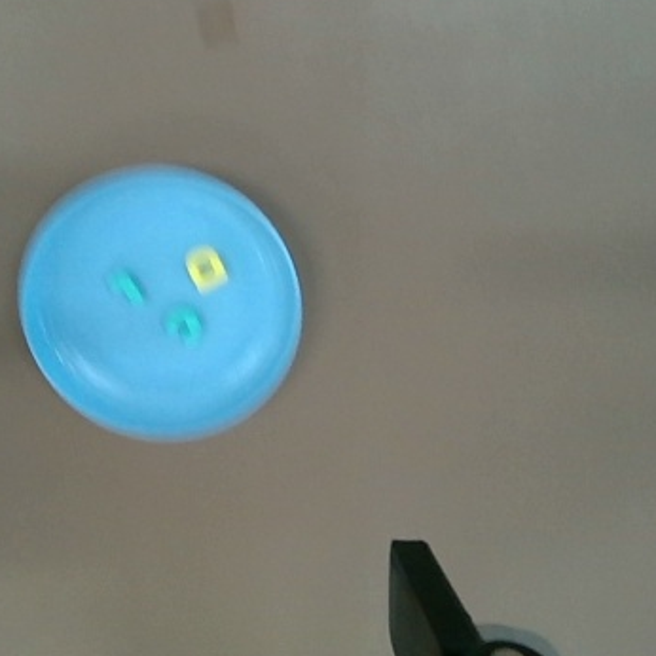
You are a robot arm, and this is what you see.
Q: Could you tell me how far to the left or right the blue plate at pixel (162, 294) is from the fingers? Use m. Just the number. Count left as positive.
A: +0.035
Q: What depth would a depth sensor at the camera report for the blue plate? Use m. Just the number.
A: 0.533
